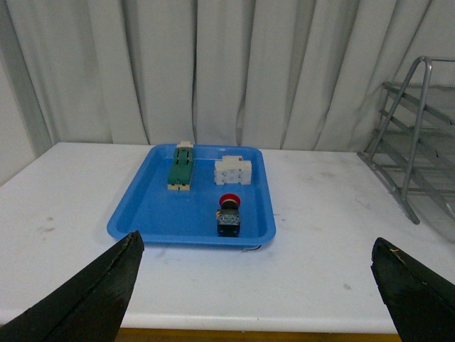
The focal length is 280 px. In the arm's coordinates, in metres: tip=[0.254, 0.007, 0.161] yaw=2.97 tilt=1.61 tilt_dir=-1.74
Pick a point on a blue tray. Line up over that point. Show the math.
Blue tray: pixel (142, 214)
Going straight down, the gripper lands: below the image
Gap right in the image: about -0.150 m
Gap up in the image: about 0.338 m
Image right, in the arm's axes = (cos(yaw), sin(yaw)) = (cos(2.97), sin(2.97)) = (-0.985, 0.171)
Image up, in the arm's axes = (-sin(yaw), cos(yaw)) = (-0.171, -0.985)
Move = gap right * image right + gap up * image up = -0.150 * (-0.985, 0.171) + 0.338 * (-0.171, -0.985) = (0.090, -0.359) m
Goal = tip + move = (0.254, 0.007) + (0.090, -0.359) = (0.344, -0.352) m
Length of the move = sqrt(0.090^2 + (-0.359)^2) = 0.370 m
Already lined up (within 0.02 m)? 0.370 >= 0.02, so no
